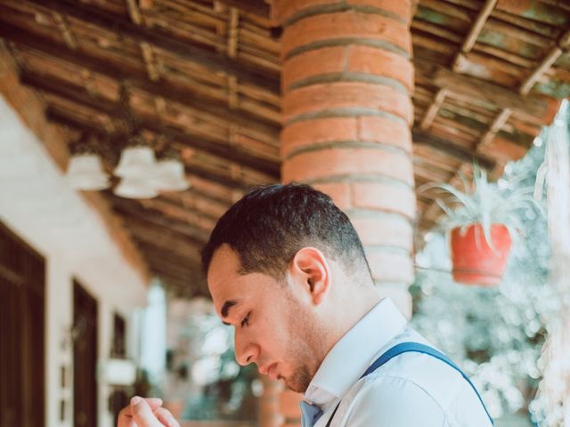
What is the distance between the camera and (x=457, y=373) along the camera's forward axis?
1064mm

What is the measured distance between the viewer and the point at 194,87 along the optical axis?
5.31m

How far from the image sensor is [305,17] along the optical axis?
9.00 feet

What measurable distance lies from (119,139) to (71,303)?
4884 mm

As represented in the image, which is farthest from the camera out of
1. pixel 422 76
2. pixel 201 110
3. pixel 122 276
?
pixel 122 276

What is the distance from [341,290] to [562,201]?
2.03 m

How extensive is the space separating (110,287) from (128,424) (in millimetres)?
11104

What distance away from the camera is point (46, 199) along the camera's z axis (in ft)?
24.1

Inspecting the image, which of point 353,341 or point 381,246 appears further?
point 381,246

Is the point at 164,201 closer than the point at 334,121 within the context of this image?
No

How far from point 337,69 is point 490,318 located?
764 centimetres

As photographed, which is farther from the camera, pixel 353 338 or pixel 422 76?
pixel 422 76

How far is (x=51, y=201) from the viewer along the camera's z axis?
7.42m

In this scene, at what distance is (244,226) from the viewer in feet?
4.17

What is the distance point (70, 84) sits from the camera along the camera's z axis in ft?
20.1

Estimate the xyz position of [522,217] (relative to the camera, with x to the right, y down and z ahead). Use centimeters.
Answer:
(230, 4, 800)

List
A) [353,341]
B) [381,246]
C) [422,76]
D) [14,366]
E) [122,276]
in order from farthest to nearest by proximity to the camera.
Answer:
[122,276], [14,366], [422,76], [381,246], [353,341]

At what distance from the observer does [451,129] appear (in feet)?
15.0

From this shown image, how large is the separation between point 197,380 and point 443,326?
10951 mm

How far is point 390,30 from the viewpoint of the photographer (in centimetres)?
274

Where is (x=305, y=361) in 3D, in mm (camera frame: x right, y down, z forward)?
(30, 223, 1238)

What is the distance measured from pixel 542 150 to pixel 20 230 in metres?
4.77

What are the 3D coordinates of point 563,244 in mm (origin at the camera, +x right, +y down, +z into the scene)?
(1044, 115, 3090)
